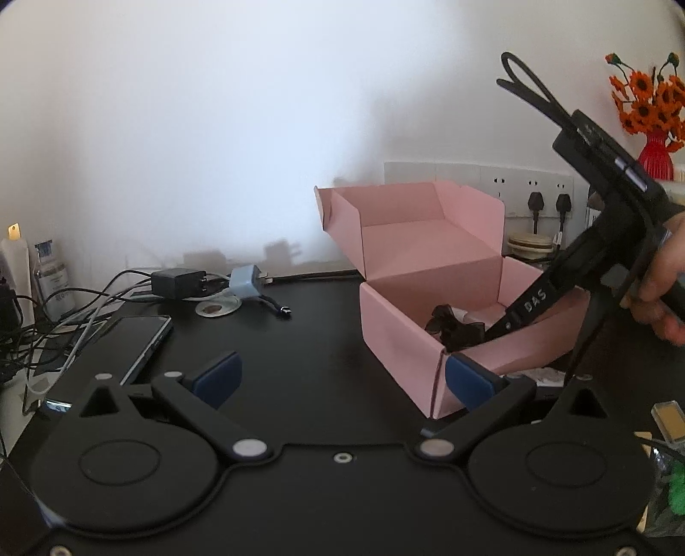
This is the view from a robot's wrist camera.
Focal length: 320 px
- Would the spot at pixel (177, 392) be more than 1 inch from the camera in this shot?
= yes
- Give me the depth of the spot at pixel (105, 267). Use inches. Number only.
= 16.1
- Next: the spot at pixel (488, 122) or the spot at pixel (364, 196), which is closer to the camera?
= spot at pixel (364, 196)
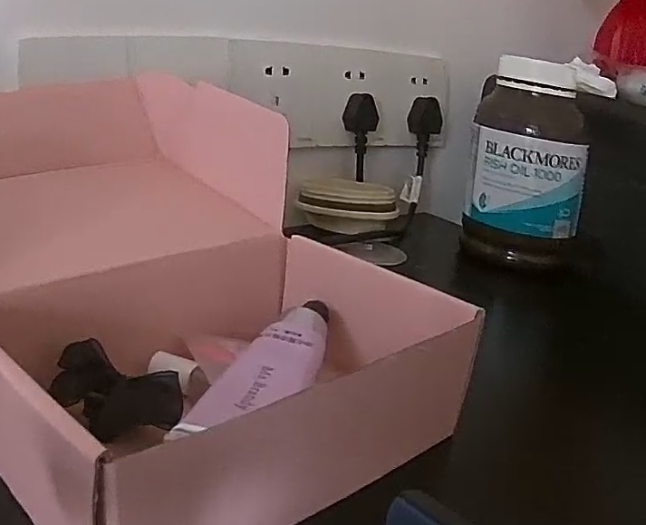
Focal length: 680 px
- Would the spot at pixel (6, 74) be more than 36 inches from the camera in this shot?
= no
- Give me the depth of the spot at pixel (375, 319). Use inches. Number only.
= 12.0
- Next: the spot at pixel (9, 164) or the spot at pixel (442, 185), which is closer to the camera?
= spot at pixel (9, 164)
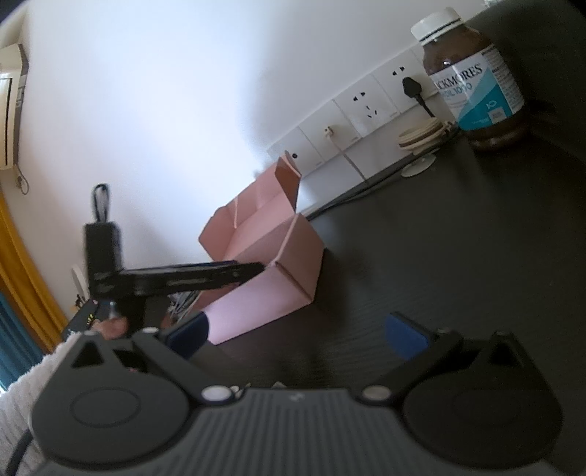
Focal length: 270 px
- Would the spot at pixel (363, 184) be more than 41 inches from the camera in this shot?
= no
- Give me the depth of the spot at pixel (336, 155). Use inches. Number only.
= 18.5
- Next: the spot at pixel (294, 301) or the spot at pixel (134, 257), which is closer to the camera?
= spot at pixel (294, 301)
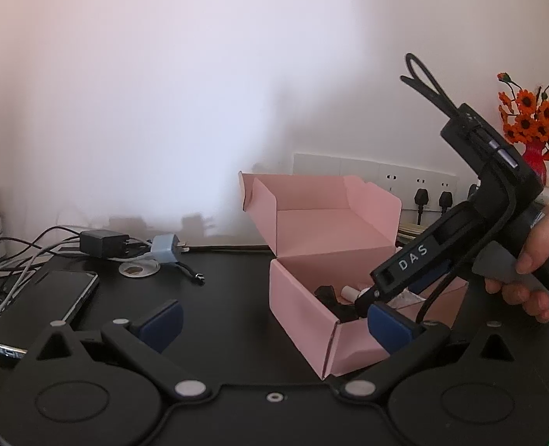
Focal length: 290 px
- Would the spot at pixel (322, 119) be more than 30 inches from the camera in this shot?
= no
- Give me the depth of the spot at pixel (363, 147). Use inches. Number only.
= 20.3
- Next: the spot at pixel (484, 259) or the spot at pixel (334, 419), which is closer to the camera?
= spot at pixel (334, 419)
